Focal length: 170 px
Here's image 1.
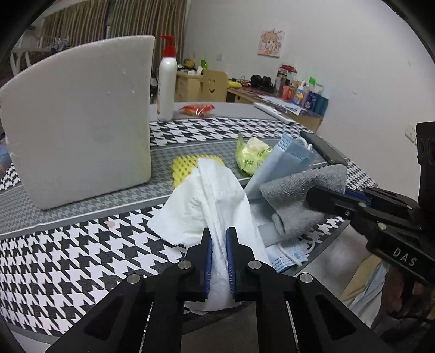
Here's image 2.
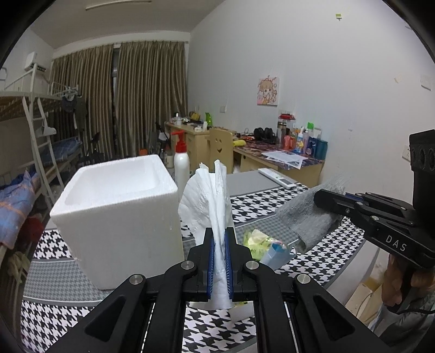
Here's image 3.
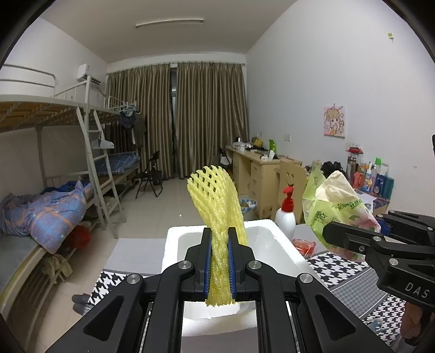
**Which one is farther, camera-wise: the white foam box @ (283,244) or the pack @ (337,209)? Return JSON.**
{"estimate": "white foam box"}

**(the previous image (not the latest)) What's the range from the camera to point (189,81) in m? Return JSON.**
{"estimate_m": 2.624}

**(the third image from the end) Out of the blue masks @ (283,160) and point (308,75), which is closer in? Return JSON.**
{"estimate": "blue masks @ (283,160)"}

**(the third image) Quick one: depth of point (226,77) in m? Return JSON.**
{"estimate_m": 2.686}

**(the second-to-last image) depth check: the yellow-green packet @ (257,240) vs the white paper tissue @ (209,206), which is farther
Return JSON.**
{"estimate": "yellow-green packet"}

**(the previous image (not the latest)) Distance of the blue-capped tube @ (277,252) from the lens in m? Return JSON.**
{"estimate_m": 0.172}

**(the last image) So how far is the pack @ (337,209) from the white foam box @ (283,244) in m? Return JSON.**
{"estimate_m": 0.101}

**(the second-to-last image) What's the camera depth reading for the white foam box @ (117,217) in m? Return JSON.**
{"estimate_m": 0.139}

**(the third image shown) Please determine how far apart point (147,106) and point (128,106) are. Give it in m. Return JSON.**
{"estimate_m": 0.624}

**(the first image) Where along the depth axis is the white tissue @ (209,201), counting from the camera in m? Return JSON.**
{"estimate_m": 0.102}

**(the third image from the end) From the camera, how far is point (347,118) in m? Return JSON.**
{"estimate_m": 0.689}

